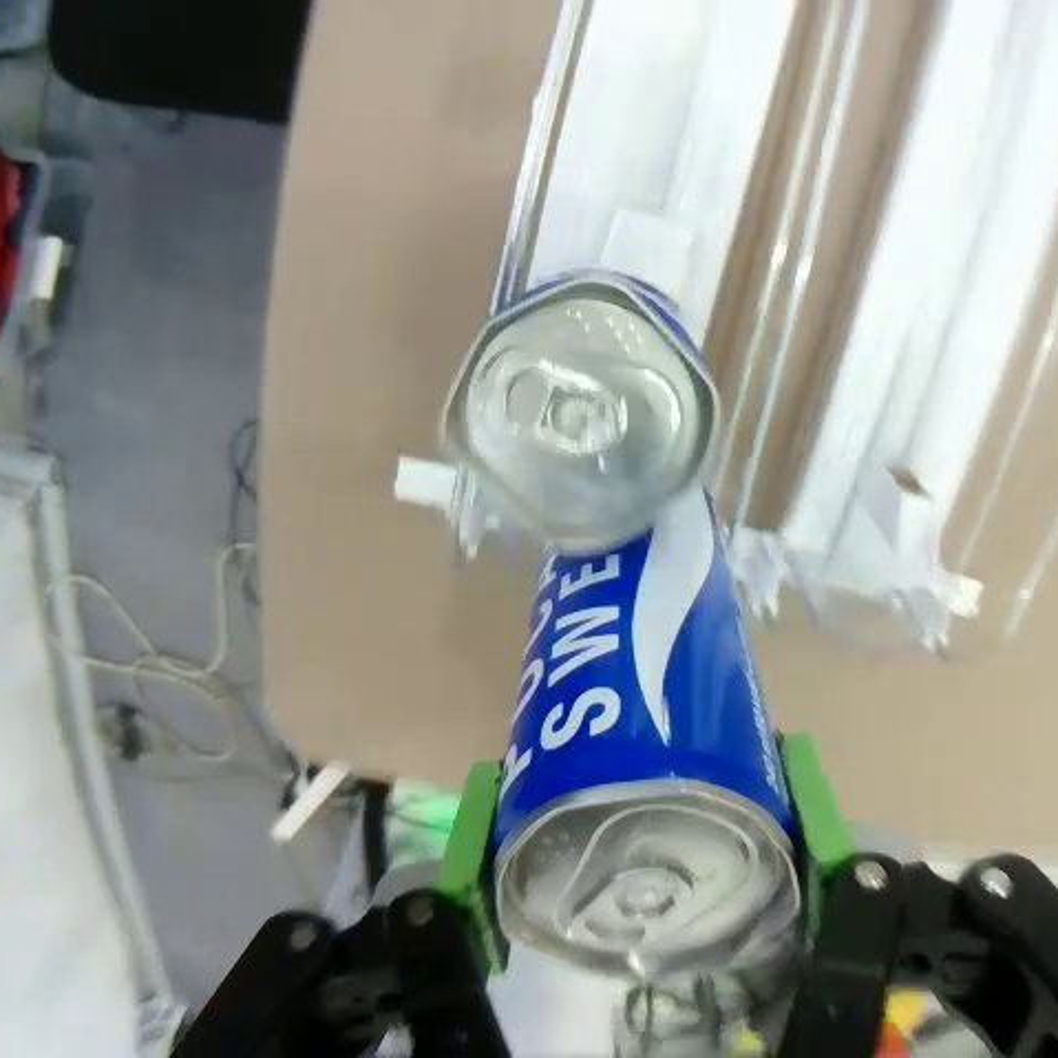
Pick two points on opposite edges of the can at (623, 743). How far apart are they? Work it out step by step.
Real size ≈ 4.4 cm
Edge pixels: (505, 763), (769, 720)
Size in the image = √((769 − 505)² + (763 − 720)²) = 267 px
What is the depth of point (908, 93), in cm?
23.3
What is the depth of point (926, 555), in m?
0.263
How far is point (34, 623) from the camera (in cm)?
130.8
